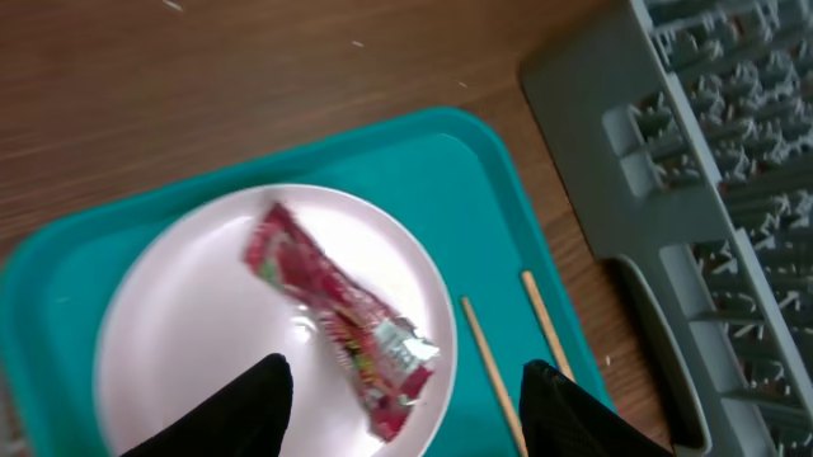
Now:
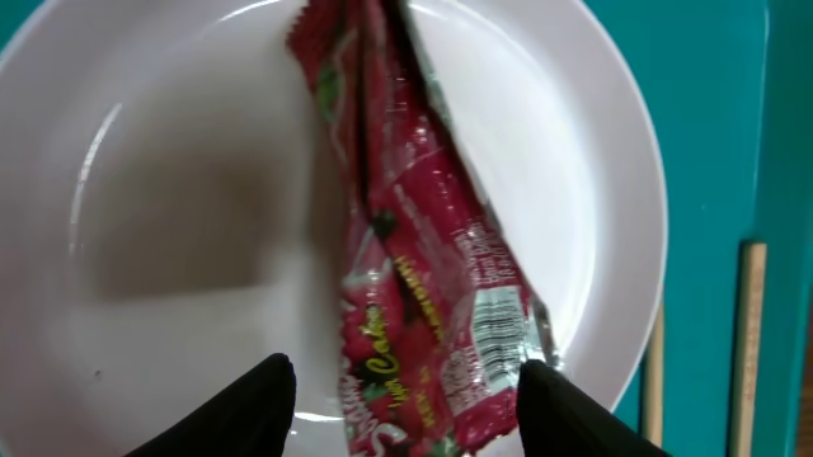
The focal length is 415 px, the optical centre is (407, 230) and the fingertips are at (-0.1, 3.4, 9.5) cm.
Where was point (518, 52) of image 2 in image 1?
[351, 221]
